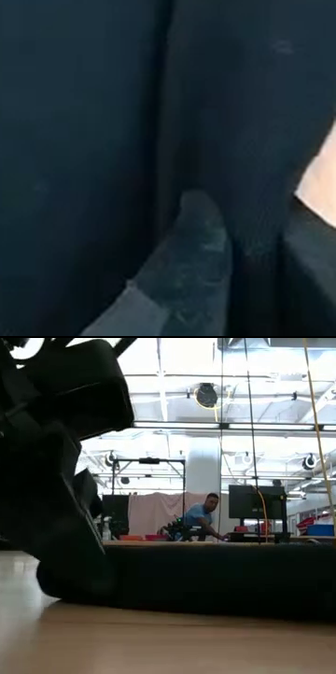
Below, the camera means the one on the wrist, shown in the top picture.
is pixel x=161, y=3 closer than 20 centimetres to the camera yes
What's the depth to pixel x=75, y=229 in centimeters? approx. 10.5 centimetres
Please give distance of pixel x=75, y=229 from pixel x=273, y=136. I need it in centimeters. approx. 3.3 centimetres
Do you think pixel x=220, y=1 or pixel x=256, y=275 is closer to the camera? pixel x=256, y=275
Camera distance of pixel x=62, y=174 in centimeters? approx. 10.6 centimetres
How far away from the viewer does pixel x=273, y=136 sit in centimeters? approx. 10.0 centimetres
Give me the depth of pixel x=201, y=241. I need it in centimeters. approx. 8.7 centimetres
